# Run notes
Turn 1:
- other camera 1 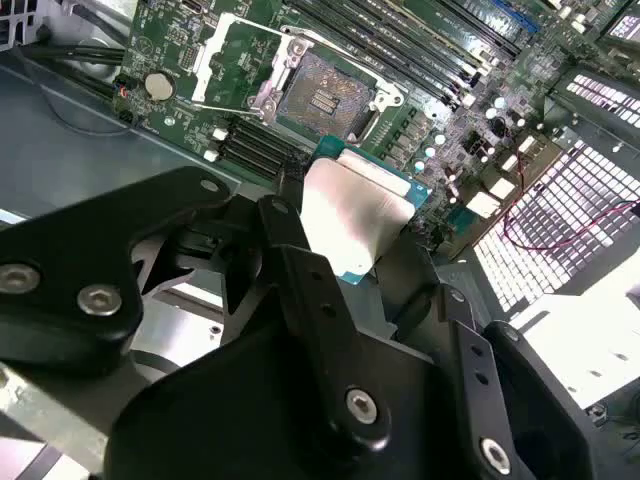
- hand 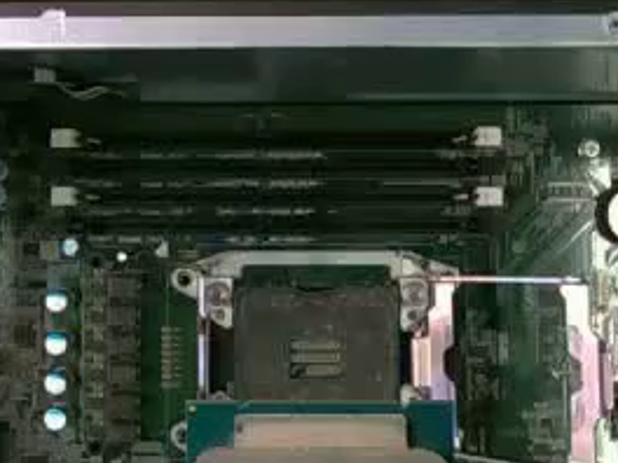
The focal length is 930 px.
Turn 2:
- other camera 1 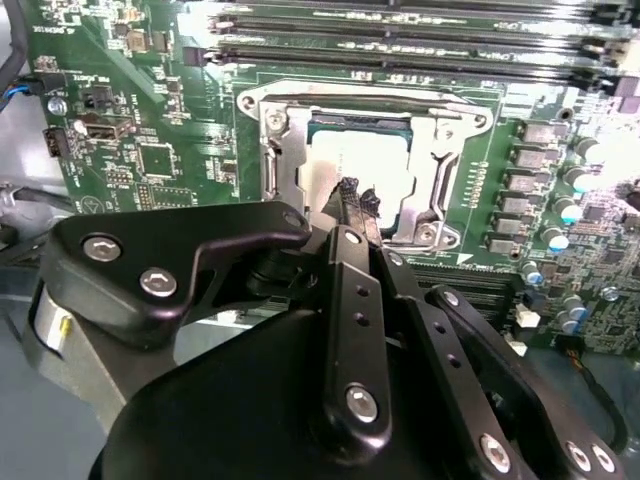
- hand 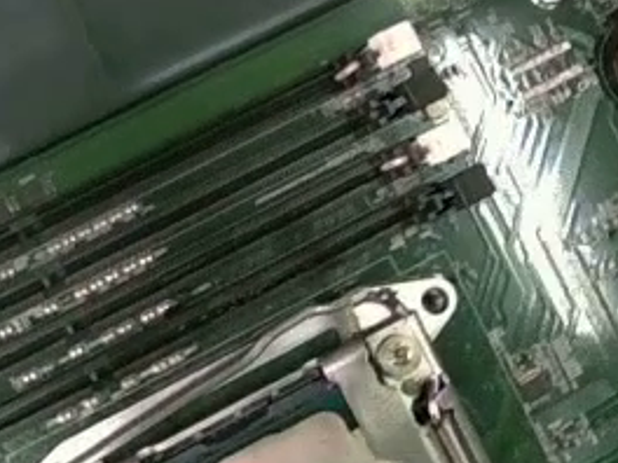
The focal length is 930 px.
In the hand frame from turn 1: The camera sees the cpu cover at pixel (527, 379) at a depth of 13 inches.
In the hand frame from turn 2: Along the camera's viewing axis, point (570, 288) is 8 inches out.
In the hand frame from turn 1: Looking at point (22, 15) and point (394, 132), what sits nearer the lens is point (22, 15).
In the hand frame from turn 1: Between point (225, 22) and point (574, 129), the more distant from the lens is point (574, 129).
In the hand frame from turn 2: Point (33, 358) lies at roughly 7 inches from the camera.
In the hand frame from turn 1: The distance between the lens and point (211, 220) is 13 inches.
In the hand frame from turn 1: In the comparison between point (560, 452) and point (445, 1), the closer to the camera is point (445, 1).
